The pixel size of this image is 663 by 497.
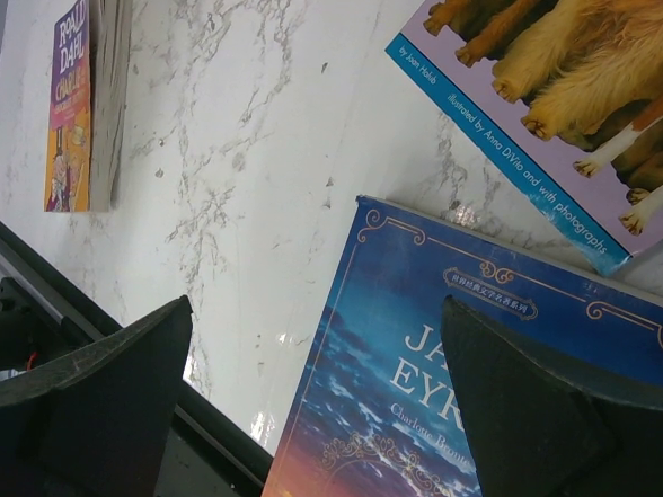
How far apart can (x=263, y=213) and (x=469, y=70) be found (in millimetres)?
148

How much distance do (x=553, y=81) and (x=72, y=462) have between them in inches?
7.98

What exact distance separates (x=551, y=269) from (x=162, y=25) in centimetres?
35.2

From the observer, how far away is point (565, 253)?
18.5 cm

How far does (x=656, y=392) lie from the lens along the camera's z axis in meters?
0.074

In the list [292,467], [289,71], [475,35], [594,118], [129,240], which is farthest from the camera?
[129,240]

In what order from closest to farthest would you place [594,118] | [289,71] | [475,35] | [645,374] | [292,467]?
1. [645,374]
2. [594,118]
3. [475,35]
4. [292,467]
5. [289,71]

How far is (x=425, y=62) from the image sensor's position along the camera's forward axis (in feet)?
0.711

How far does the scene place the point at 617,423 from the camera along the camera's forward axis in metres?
0.063

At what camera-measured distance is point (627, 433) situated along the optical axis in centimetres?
6.1

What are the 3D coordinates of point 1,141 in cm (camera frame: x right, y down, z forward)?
(-43.5, -14.1, 56.3)

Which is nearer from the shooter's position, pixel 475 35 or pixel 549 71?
pixel 549 71

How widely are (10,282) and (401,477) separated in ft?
1.722

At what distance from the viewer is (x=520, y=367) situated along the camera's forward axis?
0.302 feet

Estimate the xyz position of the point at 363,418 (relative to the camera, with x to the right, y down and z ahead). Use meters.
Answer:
(0.015, 0.081, 0.209)

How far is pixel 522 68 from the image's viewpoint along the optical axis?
0.620 ft

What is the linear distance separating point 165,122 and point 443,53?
236 mm

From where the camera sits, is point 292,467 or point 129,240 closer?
point 292,467

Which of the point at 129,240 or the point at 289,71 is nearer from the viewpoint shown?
the point at 289,71

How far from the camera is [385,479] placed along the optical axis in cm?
20.1

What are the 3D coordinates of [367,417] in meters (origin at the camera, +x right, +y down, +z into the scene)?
(0.017, 0.080, 0.208)

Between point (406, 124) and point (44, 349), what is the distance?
1.416ft

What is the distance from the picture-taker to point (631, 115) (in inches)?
6.45
